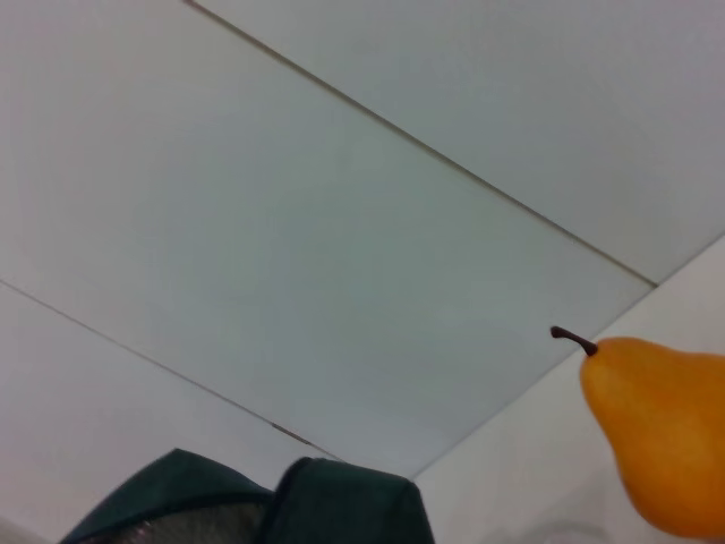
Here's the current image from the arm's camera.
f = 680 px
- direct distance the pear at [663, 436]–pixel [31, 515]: 106.8 centimetres.
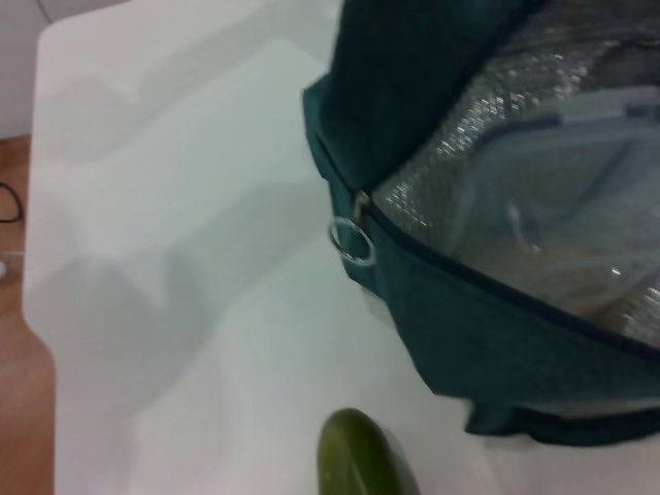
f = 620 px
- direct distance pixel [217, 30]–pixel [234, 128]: 14.4 centimetres.
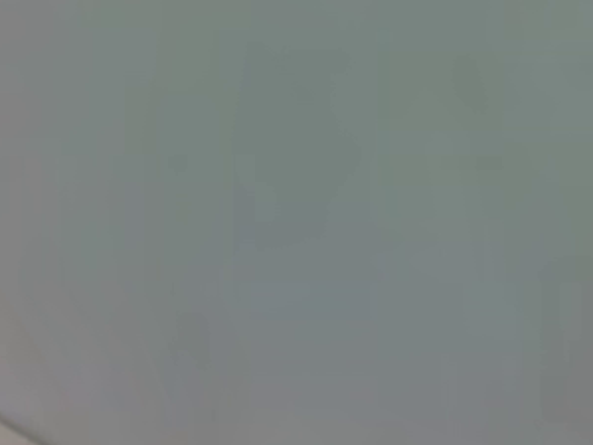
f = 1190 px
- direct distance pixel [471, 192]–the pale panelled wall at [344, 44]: 7.0 centimetres.
